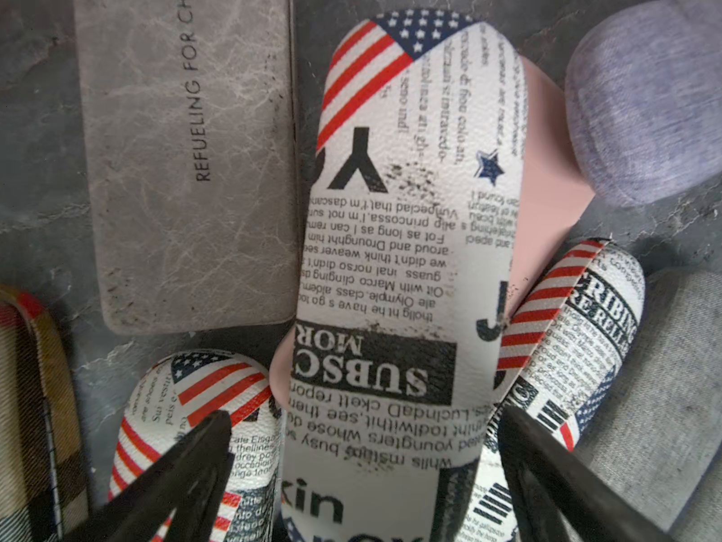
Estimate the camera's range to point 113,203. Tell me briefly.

Looks like 99 millimetres.

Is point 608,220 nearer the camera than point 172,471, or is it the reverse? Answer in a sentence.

The closer one is point 172,471.

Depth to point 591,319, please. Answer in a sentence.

It's 113 millimetres away.

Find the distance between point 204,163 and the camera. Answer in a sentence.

That's 102 millimetres.

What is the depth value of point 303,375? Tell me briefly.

Looks like 83 millimetres.

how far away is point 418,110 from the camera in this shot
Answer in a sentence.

The camera is 75 millimetres from point 418,110.

